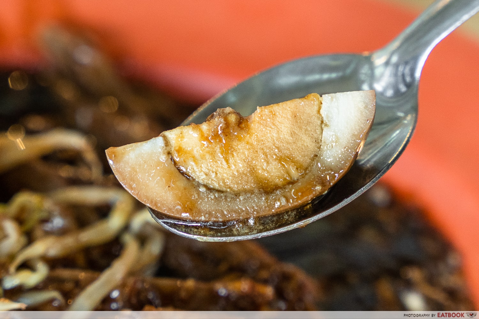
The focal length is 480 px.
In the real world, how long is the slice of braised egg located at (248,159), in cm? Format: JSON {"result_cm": 3.9}
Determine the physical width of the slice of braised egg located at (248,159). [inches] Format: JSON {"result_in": 0.7}
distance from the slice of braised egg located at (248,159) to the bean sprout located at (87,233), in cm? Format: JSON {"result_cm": 5.0}
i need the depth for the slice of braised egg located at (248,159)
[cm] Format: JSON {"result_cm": 7.4}
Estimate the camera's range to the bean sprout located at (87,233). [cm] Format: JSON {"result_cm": 10.6}
